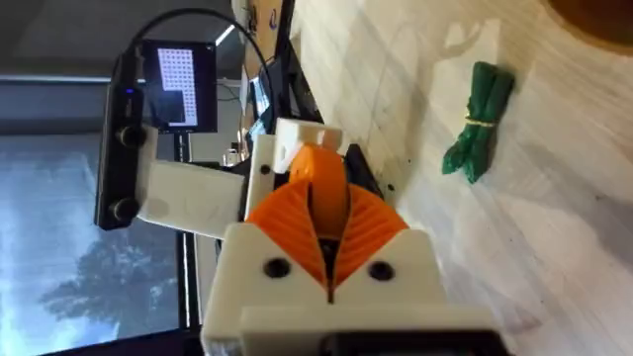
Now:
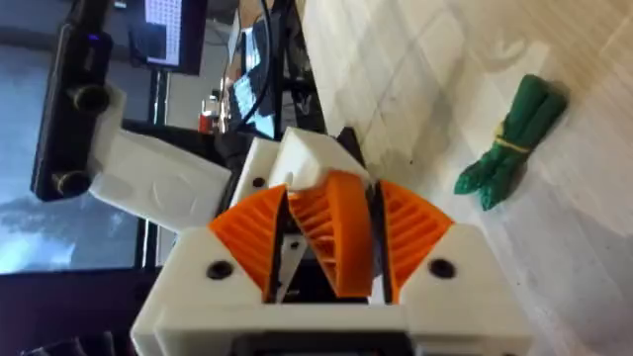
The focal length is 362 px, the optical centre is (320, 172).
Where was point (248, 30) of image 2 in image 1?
[255, 79]
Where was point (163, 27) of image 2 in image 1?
[179, 92]
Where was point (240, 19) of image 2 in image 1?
[247, 72]
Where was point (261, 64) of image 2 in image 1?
[270, 107]
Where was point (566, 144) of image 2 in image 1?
[522, 112]
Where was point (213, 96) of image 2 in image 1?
[232, 149]
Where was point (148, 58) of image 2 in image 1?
[170, 123]
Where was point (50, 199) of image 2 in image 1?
[110, 228]
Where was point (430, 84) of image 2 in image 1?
[411, 89]
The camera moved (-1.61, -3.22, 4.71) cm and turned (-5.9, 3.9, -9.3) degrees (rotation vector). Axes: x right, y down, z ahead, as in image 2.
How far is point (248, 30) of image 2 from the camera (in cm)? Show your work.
Same point in image 1: (255, 79)
Lens distortion: small
With the camera's turn undone = (255, 79) rotated by (5.9, -3.9, 9.3) degrees = (246, 25)
Parallax in y = 25 − 30 = -5 px, too small to triangulate
Depth by eye ≈ 97.1 cm
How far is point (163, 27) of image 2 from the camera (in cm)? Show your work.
Same point in image 1: (179, 92)
Lens distortion: small
With the camera's turn undone = (179, 92) rotated by (5.9, -3.9, 9.3) degrees = (164, 24)
Parallax in y = 24 − 27 = -3 px, too small to triangulate
Depth by eye ≈ 159.1 cm
